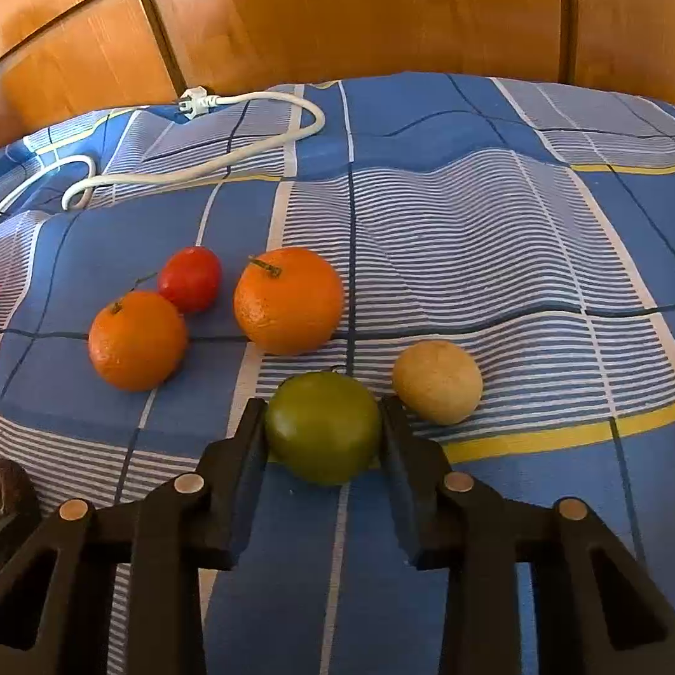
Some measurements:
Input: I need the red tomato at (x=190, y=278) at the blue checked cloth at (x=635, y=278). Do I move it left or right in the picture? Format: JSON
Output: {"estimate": "right"}
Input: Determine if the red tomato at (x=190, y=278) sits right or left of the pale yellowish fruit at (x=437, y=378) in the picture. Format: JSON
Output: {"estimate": "left"}
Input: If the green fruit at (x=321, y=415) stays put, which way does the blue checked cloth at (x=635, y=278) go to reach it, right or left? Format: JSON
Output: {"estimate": "left"}
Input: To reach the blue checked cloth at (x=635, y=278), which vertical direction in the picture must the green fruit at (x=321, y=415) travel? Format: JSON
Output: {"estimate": "up"}
